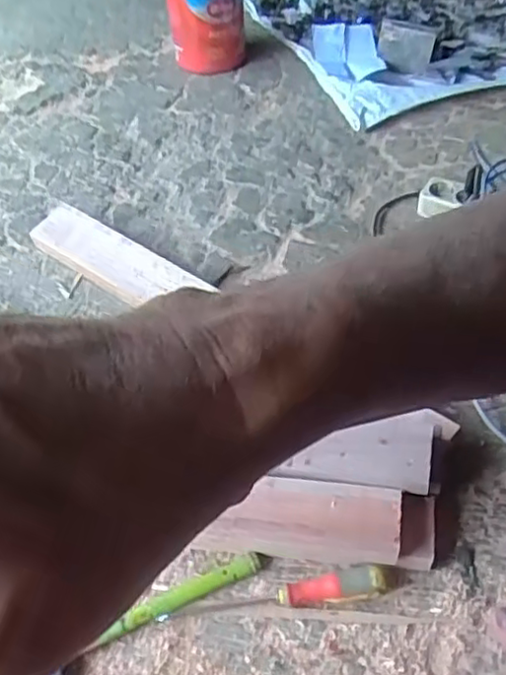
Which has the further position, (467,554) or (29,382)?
(467,554)

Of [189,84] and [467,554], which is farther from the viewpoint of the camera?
[189,84]

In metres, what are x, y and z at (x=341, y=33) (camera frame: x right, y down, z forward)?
(0.174, -0.589, 1.378)

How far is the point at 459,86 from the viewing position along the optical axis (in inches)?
51.50

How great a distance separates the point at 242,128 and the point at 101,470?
121.5 cm

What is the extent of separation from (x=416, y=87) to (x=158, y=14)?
0.587 metres

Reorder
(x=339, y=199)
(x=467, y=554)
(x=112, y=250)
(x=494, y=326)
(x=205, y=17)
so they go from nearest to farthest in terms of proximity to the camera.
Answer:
(x=494, y=326) < (x=467, y=554) < (x=112, y=250) < (x=339, y=199) < (x=205, y=17)

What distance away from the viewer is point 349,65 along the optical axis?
4.379ft

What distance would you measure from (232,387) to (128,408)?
0.96 inches

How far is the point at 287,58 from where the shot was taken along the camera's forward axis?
139.5cm

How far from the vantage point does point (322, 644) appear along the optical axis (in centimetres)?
64.3

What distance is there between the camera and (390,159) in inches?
47.38

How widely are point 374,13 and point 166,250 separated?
2.552ft

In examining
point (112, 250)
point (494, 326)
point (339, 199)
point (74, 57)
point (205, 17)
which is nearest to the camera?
point (494, 326)

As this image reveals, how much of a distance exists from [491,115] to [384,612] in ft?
3.118

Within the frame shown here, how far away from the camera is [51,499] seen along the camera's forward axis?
0.122 meters

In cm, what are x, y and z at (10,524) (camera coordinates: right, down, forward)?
(-4.3, 3.3, 11.8)

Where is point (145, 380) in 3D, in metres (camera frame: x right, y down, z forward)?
(-0.023, 0.009, 0.143)

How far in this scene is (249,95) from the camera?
1337 millimetres

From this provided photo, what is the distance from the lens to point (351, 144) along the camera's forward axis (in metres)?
1.221

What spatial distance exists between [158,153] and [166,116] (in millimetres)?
110

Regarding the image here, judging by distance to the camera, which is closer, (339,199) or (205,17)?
(339,199)

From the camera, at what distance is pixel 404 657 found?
62.8cm
